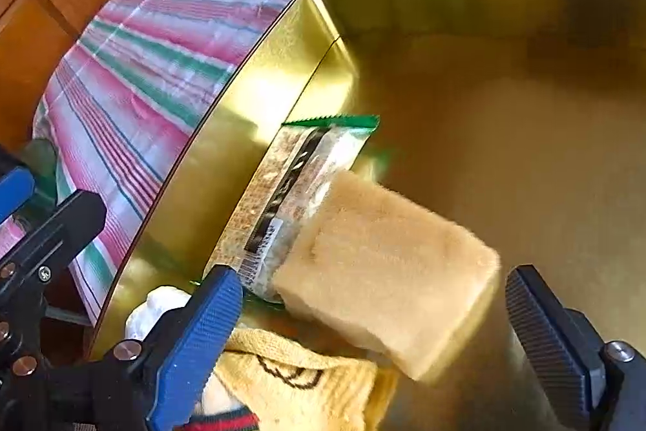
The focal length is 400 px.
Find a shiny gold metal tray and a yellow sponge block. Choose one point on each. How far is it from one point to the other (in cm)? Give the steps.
Shiny gold metal tray: pixel (608, 125), depth ≈ 17.3 cm
Yellow sponge block: pixel (375, 265), depth ≈ 13.6 cm
Offset across the image ≈ 12.9 cm
Depth offset = 17.3 − 13.6 = 3.7 cm
Distance = √(offset across the image² + depth offset²) = √(12.9² + 3.7²) = 13.4 cm
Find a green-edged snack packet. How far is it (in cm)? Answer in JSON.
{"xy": [289, 184], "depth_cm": 18.2}
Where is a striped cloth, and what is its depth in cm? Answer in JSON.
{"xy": [121, 108], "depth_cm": 34.7}
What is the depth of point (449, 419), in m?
0.129
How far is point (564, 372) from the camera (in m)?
0.070
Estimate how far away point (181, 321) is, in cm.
8.1
